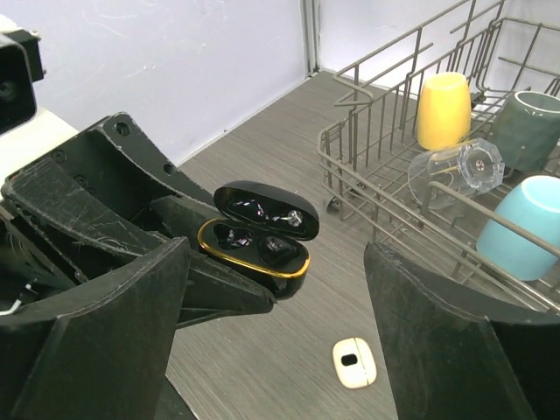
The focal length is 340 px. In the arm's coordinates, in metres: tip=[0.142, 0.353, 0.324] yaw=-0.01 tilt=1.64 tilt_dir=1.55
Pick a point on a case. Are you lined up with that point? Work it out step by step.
Case: at (254, 241)
Spot straight below the gripper: (277, 261)
Gap right in the image ≈ -0.011 m
Gap up in the image ≈ 0.012 m
Image right, in the arm's axes = (cos(yaw), sin(yaw)) = (cos(-0.01), sin(-0.01)) = (1.000, -0.010)
Image up, in the arm's axes = (-sin(yaw), cos(yaw)) = (0.010, 1.000)
Move = gap right · image right + gap up · image up = -0.011 · (1.000, -0.010) + 0.012 · (0.010, 1.000) = (-0.011, 0.012) m
Goal = tip + move = (0.142, 0.353) + (-0.011, 0.012) = (0.131, 0.365) m
Length of the move = √((-0.011)² + 0.012²) = 0.016 m
Lined up (within 0.02 m)? 0.016 < 0.02, so yes
